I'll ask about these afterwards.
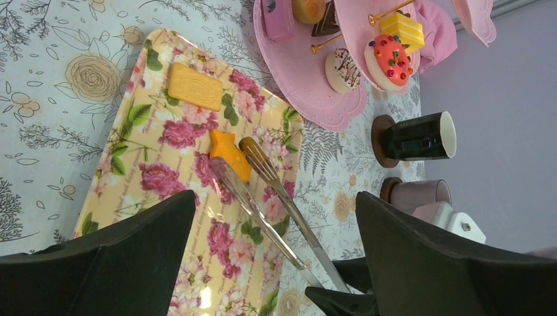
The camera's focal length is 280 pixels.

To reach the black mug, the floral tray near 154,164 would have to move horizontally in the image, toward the right.
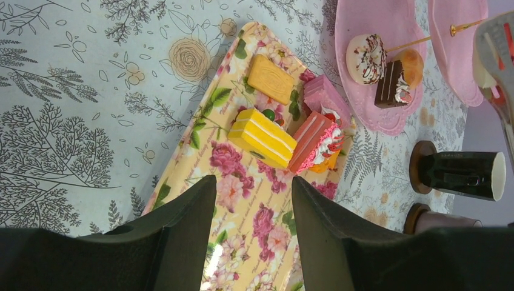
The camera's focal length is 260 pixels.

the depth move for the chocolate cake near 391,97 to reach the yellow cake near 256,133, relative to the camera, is closer
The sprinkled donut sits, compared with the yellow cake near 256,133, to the right in the photo.
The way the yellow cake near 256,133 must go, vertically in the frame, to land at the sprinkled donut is up.
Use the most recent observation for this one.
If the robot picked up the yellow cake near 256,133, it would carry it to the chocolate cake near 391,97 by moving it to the right in the frame.
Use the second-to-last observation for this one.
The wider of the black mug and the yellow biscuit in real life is the black mug.
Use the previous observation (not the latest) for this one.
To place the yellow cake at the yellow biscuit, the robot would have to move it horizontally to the left in the image.
